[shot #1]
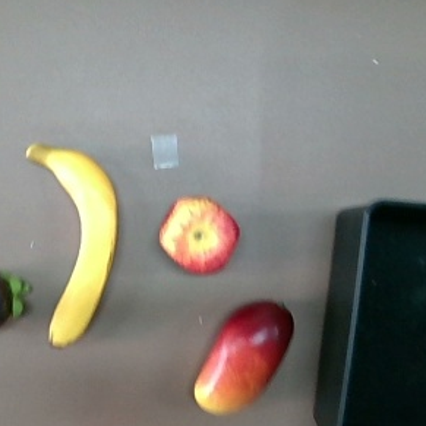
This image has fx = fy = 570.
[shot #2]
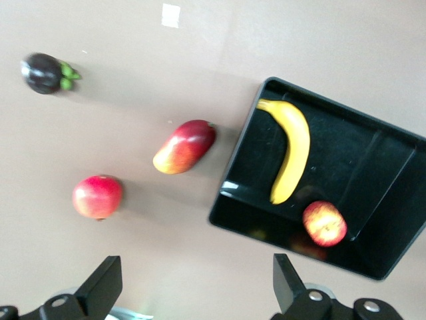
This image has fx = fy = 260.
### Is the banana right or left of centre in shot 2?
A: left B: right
B: right

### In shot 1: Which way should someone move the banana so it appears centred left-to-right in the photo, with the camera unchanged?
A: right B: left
A: right

